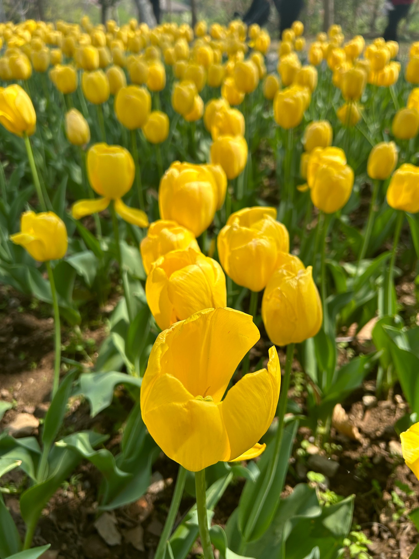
- In this picture, how far from the camera is the tulip stem at pixel 274,455? Roughly is fine. Don't use digits.
- Forty-four centimetres.
- Need to know how much deeper the tulip bud at pixel 291,303 is than the tulip petal at pixel 251,406. Roughly is fine. Don't use digits.
- Nine centimetres.
- What's the depth of the green leaf at pixel 57,410 in this frame? Roughly is fine. Don't use digits.
- Fifty-three centimetres.
- Which is further into the scene, the small rock in soil at pixel 108,529 or the spot at 228,324?
- The small rock in soil at pixel 108,529.
- depth of the spot at 353,464
Roughly is fine. Don't use digits.
- Sixty-one centimetres.
- How far off is the spot at 379,434 from whoever took this picture? Roughly is fine. Don't use digits.
- Sixty-three centimetres.
